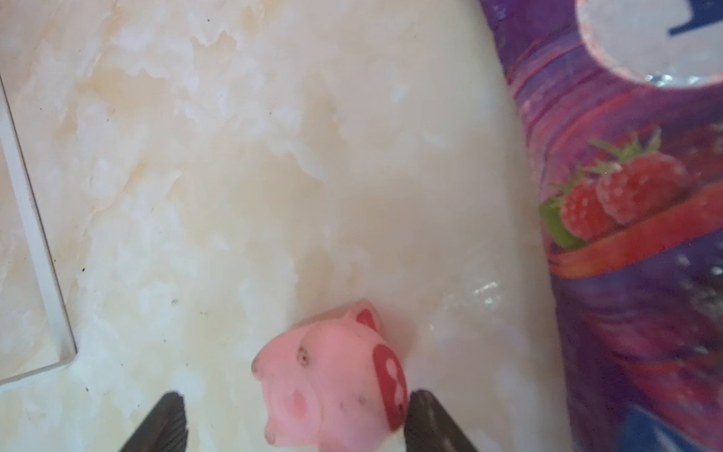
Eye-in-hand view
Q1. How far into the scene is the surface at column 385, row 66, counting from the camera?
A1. 13.0 centimeters

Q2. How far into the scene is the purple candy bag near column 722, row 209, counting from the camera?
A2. 8.1 centimeters

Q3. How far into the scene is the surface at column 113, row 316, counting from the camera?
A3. 17.5 centimeters

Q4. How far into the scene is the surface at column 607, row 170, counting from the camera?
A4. 9.0 centimeters

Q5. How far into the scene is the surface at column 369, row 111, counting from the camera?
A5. 13.2 centimeters

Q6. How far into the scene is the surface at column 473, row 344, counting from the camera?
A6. 12.4 centimeters

